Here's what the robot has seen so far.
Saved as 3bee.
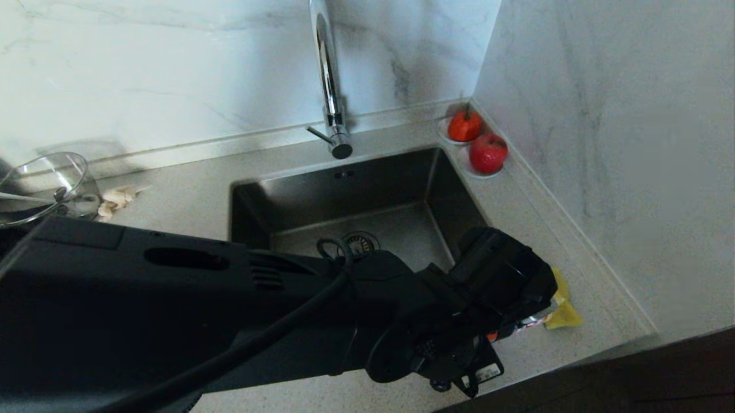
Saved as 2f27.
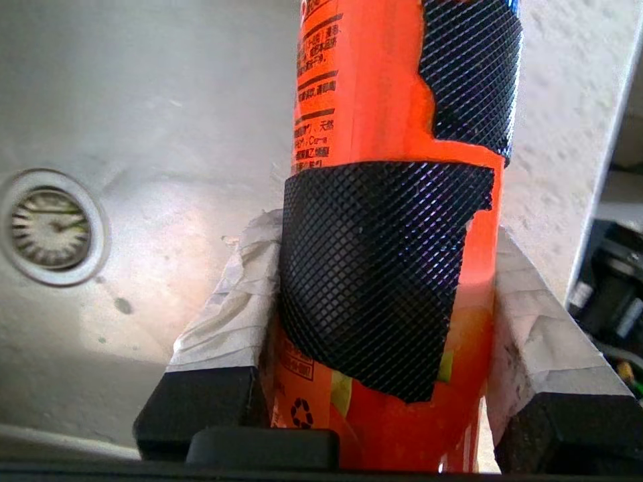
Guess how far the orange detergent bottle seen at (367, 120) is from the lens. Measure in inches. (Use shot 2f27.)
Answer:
The orange detergent bottle seen at (367, 120) sits about 3.9 inches away.
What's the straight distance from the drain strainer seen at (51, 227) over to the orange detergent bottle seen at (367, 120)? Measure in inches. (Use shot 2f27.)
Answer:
Straight line: 16.6 inches.
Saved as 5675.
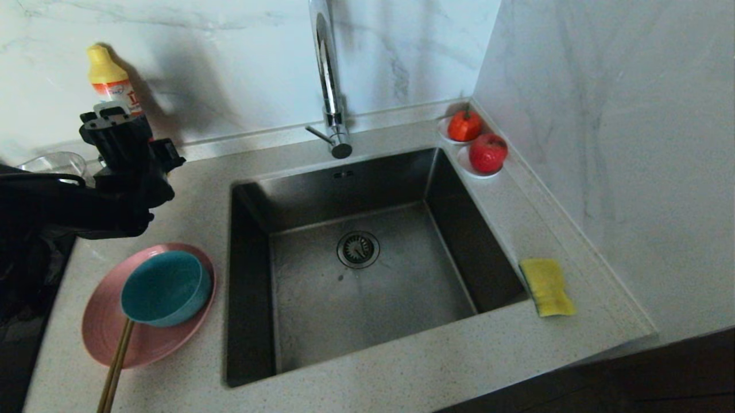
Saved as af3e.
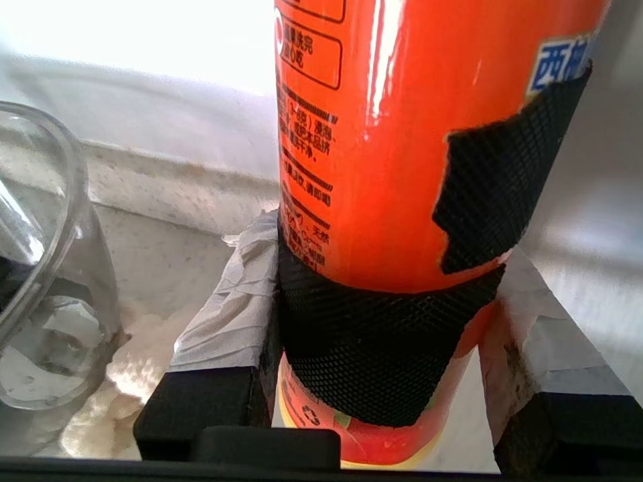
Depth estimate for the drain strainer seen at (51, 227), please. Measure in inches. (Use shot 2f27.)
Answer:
Around 16.7 inches.
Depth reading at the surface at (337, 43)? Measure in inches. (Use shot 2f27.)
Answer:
Roughly 4.0 inches from the viewpoint.
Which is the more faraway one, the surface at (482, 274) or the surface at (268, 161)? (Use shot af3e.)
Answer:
Looks like the surface at (268, 161).
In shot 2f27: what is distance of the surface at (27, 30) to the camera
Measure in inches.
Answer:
That's 15.4 inches.
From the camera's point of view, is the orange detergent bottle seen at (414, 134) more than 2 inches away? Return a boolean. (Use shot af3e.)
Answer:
True
